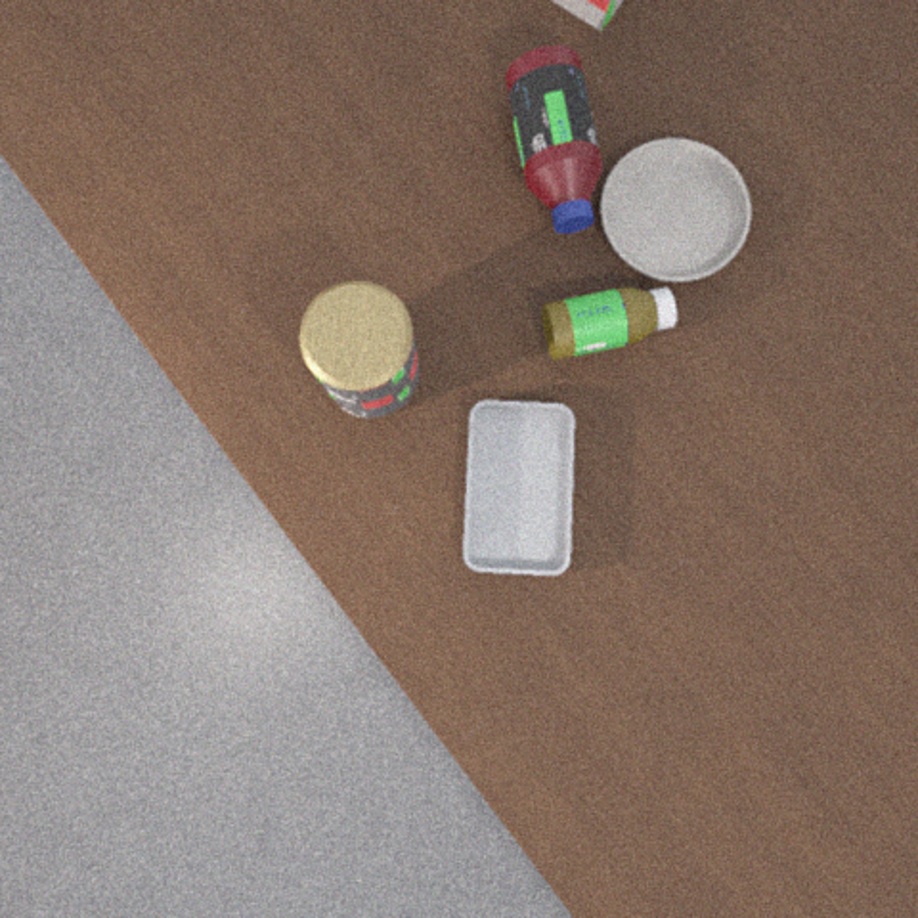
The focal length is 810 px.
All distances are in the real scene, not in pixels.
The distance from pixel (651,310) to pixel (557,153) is 0.13 m.
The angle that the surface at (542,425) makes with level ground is 0°.
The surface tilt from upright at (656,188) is 90°.
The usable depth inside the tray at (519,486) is 0.02 m.
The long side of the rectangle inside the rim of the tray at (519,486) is 0.12 m.
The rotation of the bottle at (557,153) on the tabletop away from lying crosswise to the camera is 80°.
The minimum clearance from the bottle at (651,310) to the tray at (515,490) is 0.03 m.
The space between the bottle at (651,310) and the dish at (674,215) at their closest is 0.01 m.
